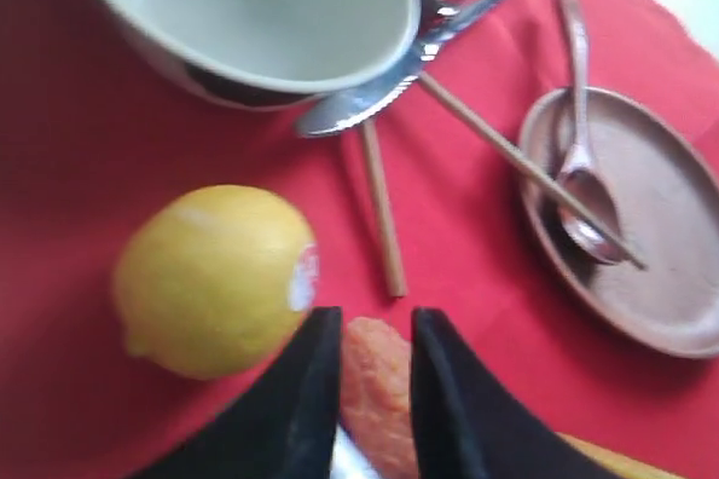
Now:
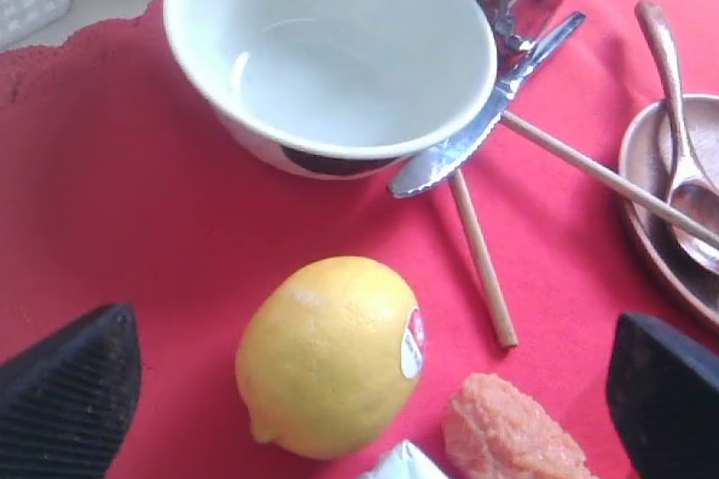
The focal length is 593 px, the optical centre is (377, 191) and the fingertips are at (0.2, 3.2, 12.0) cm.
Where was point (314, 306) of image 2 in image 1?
[202, 229]
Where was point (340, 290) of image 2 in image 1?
[232, 217]
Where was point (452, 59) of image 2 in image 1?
[373, 8]
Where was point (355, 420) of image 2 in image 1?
[236, 344]
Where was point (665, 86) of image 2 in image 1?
[570, 75]
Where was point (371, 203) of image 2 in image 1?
[275, 139]
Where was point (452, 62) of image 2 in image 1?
[372, 11]
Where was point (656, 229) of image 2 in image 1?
[545, 207]
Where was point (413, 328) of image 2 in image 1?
[305, 265]
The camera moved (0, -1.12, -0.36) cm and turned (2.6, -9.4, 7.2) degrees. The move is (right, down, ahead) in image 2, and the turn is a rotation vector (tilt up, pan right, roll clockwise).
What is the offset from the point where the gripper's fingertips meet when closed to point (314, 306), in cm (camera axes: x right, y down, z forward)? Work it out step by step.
Same point in image 1: (202, 229)
Lens distortion: small
Without the rotation = (202, 229) rotated by (-2.6, 9.4, -7.2) degrees = (311, 269)
Disparity in y = 269 − 306 = -37 px
Pixels from centre = 269 − 191 = 78 px
Depth = (focal length × move down − pixels from centre × move ahead) / disparity = (593 × (-1.12) − 78 × (-0.36)) / (-37) = (-664.16 − (-28.08)) / (-37) = -636.08 / (-37) = 17.2 cm
Right of the camera = (x − centre x) × depth / focal length = (314 − 377) × 17.2 / 593 = -1.8 cm
Down from the camera = (y − centre y) × depth / focal length = (306 − 191) × 17.2 / 593 = 3.3 cm
From the fingertips = (right, down, depth) − fingertips = (-1.8, 3.3, 17.2) − (0.2, 3.2, 12.0) = (-2.0, 0.1, 5.2) cm
Is that point where the fingertips would close? no
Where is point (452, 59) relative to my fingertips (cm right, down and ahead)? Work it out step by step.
Same point in image 1: (373, 8)
Lens distortion: small
Without the rotation = (373, 8) rotated by (-2.6, 9.4, -7.2) degrees = (449, 31)
Disparity in y = 31 − 59 = -28 px
Pixels from centre = 31 − 191 = -160 px
Depth = (focal length × move down − pixels from centre × move ahead) / disparity = (593 × (-1.12) − (-160) × (-0.36)) / (-28) = (-664.16 − 57.6) / (-28) = -721.76 / (-28) = 25.8 cm
Right of the camera = (x − centre x) × depth / focal length = (452 − 377) × 25.8 / 593 = 3.3 cm
Down from the camera = (y − centre y) × depth / focal length = (59 − 191) × 25.8 / 593 = -5.7 cm
From the fingertips = (right, down, depth) − fingertips = (3.3, -5.7, 25.8) − (0.2, 3.2, 12.0) = (3.1, -8.9, 13.8) cm
Is that point where the fingertips would close? no
